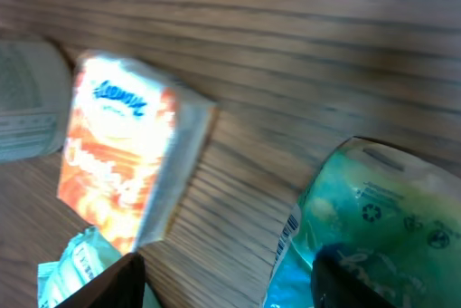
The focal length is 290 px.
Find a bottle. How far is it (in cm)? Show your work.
Position in the image: (7, 72)
Edge pixels: (7, 34), (7, 160)
Apparent span = 160 − 34 = 126 px
Actual span ≈ 5.8 cm
Depth = focal length × actual span ÷ apparent span = 290 × 5.8 ÷ 126 = 13.3 cm
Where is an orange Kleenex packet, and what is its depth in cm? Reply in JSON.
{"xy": [141, 117], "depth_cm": 10.5}
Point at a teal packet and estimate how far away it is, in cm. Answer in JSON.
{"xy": [418, 231], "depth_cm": 7.7}
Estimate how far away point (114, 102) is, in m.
0.109
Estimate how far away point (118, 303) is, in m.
0.075
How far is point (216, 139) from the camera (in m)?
0.124
